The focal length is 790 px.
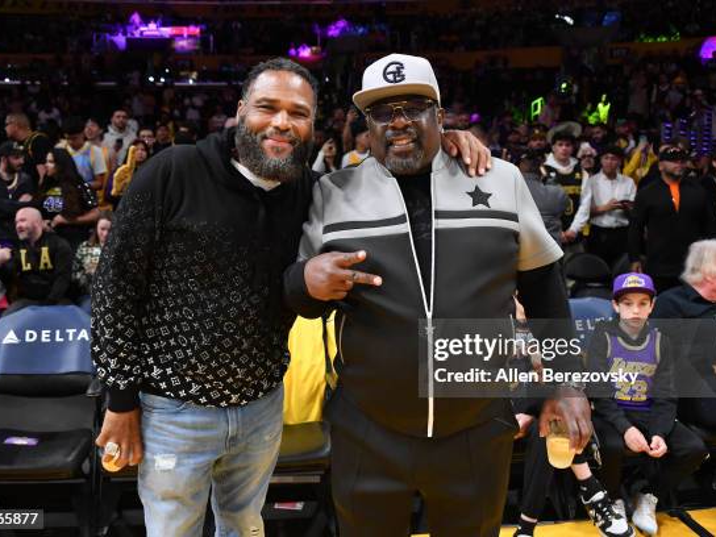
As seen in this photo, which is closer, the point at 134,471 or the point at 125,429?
the point at 125,429

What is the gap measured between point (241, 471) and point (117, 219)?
0.79m

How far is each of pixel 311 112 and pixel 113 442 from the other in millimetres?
1015

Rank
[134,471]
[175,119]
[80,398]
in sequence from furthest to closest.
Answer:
[175,119]
[80,398]
[134,471]

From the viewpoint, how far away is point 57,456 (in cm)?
337

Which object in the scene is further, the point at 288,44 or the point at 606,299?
the point at 288,44

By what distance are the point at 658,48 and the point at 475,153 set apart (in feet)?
54.3

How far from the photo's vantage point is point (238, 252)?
2.02m

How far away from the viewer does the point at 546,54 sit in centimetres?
1819

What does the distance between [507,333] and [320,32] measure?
20414 mm

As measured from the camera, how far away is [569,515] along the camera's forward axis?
3768 mm

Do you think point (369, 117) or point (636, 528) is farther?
point (636, 528)

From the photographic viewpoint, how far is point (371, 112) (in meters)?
2.03

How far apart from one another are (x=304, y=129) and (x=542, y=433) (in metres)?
1.02

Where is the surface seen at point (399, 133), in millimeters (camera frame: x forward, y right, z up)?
(1986, 105, 341)

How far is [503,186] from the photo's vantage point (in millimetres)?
2012

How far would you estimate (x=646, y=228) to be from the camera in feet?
19.1

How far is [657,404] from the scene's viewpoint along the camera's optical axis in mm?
3839

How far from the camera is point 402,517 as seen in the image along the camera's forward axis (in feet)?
6.62

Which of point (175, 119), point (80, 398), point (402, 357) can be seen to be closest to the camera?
point (402, 357)

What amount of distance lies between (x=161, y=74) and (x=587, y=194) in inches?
542

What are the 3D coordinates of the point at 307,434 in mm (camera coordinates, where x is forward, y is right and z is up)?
(3550, -229, -753)

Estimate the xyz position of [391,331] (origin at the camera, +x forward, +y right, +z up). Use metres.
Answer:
(1.93, 0.08, -0.15)
